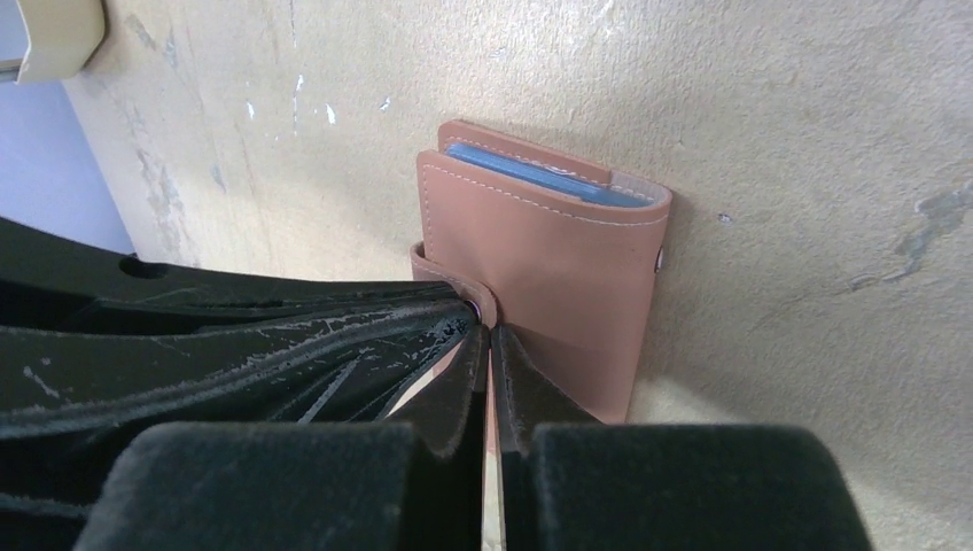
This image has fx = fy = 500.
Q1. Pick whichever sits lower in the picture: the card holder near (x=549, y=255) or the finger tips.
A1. the finger tips

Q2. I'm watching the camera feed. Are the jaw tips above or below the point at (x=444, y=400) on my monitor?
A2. above

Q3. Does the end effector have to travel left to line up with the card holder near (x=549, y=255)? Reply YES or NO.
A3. NO

